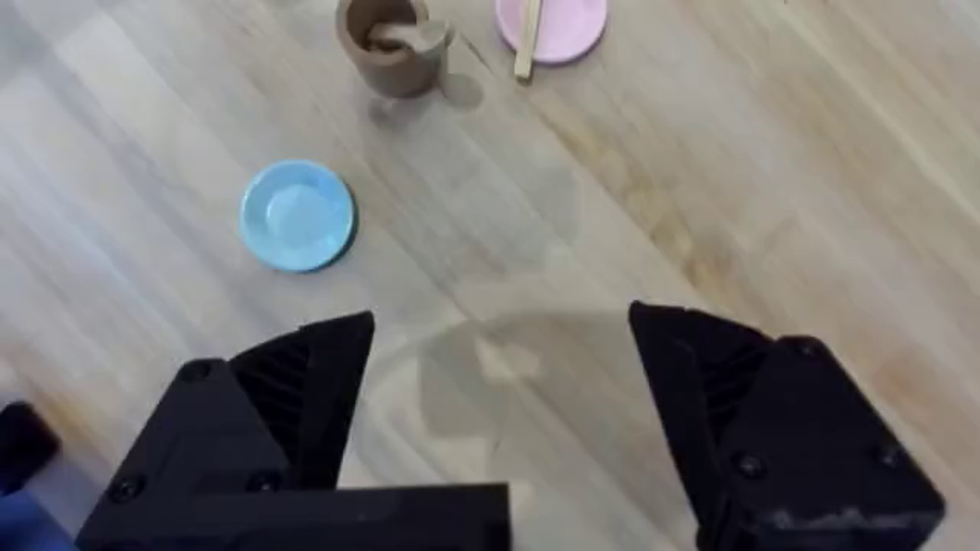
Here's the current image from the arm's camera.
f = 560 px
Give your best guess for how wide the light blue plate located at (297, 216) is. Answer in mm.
Around 81mm
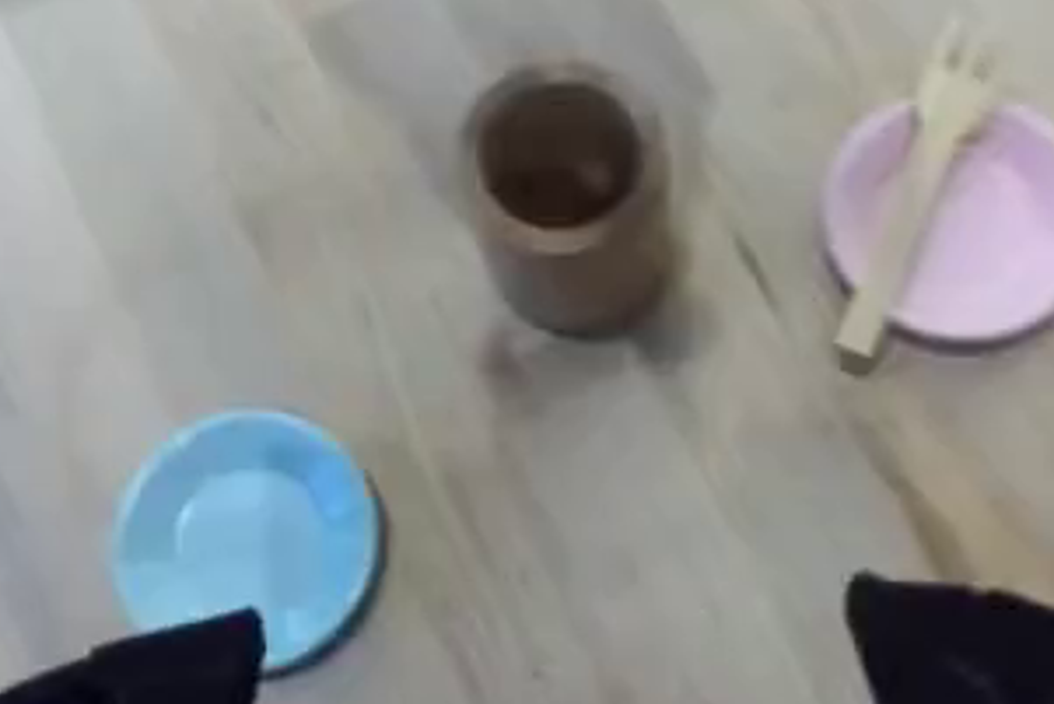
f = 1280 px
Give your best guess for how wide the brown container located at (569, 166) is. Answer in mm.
Around 52mm
